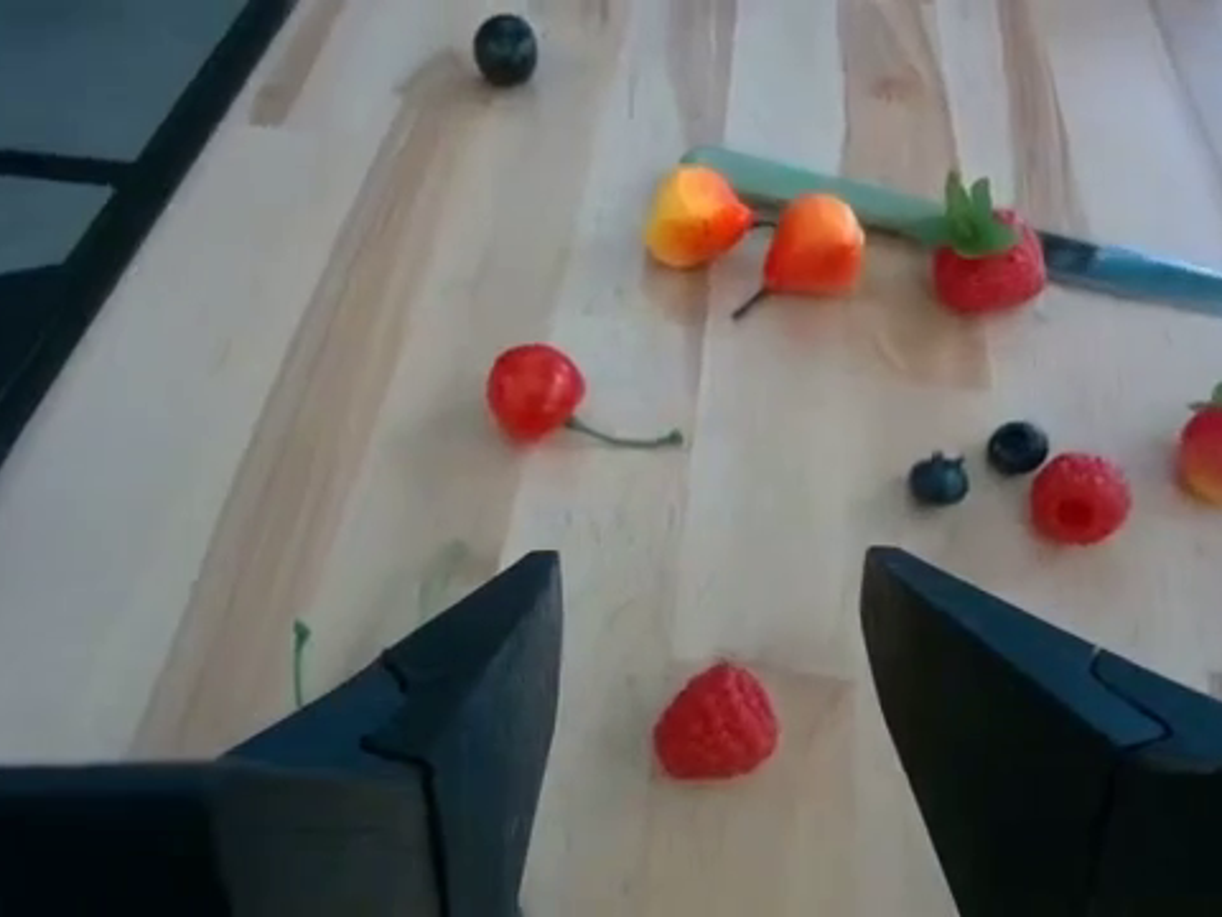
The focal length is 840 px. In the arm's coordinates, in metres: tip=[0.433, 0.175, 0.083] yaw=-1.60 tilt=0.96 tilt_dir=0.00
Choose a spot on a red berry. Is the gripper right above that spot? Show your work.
Red berry: pixel (716, 734)
Going straight down, the gripper lands at: (714, 762)
Gap right in the image ≈ 0.001 m
Gap up in the image ≈ 0.005 m
Image right, in the arm's axes = (cos(yaw), sin(yaw)) = (cos(-1.60), sin(-1.60)) = (-0.029, -1.000)
Image up, in the arm's axes = (-sin(yaw), cos(yaw)) = (1.000, -0.029)
Move = gap right × image right + gap up × image up = 0.001 × (-0.029, -1.000) + 0.005 × (1.000, -0.029) = (0.005, -0.001) m
Target = tip + move = (0.433, 0.175) + (0.005, -0.001) = (0.438, 0.174) m
Distance to move = √(0.005² + (-0.001)²) = 0.005 m
Lined up (within 0.02 m)? 0.005 < 0.02, so yes
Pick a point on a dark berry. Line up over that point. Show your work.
Dark berry: pixel (1017, 449)
Going straight down, the gripper lands at: (714, 762)
Gap right in the image ≈ 0.087 m
Gap up in the image ≈ 0.085 m
Image right, in the arm's axes = (cos(yaw), sin(yaw)) = (cos(-1.60), sin(-1.60)) = (-0.029, -1.000)
Image up, in the arm's axes = (-sin(yaw), cos(yaw)) = (1.000, -0.029)
Move = gap right × image right + gap up × image up = 0.087 × (-0.029, -1.000) + 0.085 × (1.000, -0.029) = (0.082, -0.089) m
Target = tip + move = (0.433, 0.175) + (0.082, -0.089) = (0.515, 0.086) m
Distance to move = √(0.082² + (-0.089)²) = 0.121 m
Lined up already (within 0.02 m)? 0.121 ≥ 0.02, so no
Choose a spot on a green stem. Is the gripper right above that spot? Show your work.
Green stem: pixel (670, 436)
Going straight down, the gripper lands at: (714, 762)
Gap right in the image ≈ -0.009 m
Gap up in the image ≈ 0.091 m
Image right, in the arm's axes = (cos(yaw), sin(yaw)) = (cos(-1.60), sin(-1.60)) = (-0.029, -1.000)
Image up, in the arm's axes = (-sin(yaw), cos(yaw)) = (1.000, -0.029)
Move = gap right × image right + gap up × image up = -0.009 × (-0.029, -1.000) + 0.091 × (1.000, -0.029) = (0.091, 0.006) m
Target = tip + move = (0.433, 0.175) + (0.091, 0.006) = (0.524, 0.181) m
Distance to move = √(0.091² + 0.006²) = 0.091 m
Lined up (within 0.02 m)? 0.091 ≥ 0.02, so no
